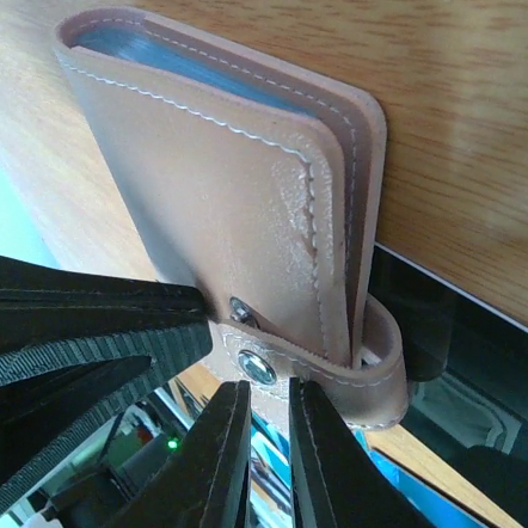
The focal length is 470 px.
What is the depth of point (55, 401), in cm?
11.8
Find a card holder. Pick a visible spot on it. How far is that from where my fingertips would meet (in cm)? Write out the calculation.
Where the fingertips would meet: at (269, 404), depth ≈ 9.5 cm
Card holder: at (244, 157), depth ≈ 6.8 cm
Ahead = object depth - fingertip depth = 6.8 - 9.5 = -2.7 cm
Right of the fingertips ≈ -0.4 cm
Down from the fingertips ≈ -4.6 cm
Distance = √(ahead² + right² + down²) = √((-2.7)² + (-0.4)² + (-4.6)²) = 5.3 cm
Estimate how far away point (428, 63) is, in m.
0.055
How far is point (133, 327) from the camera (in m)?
0.102
